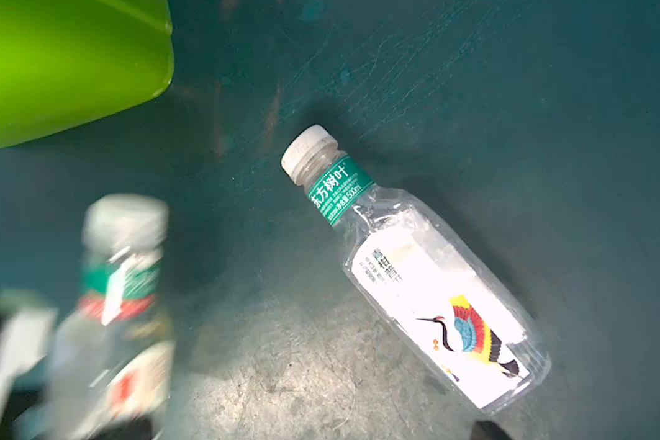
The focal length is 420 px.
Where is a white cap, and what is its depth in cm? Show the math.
Pixel: (312, 139)
Endpoints: (285, 171), (325, 131)
Size in pixels = √((325 - 285)² + (171 - 131)²) = 57 px
True size ≈ 3.8 cm
Depth = focal length · true size / size in pixels = 420 · 3.8 / 57 = 28.0 cm
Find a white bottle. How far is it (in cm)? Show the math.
Pixel: (428, 285)
Endpoints: (371, 302), (450, 229)
Size in pixels = √((450 - 371)² + (302 - 229)²) = 108 px
True size ≈ 6.7 cm
Depth = focal length · true size / size in pixels = 420 · 6.7 / 108 = 26.1 cm
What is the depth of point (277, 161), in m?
0.33
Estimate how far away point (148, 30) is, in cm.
31.4
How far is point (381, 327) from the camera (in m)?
0.32
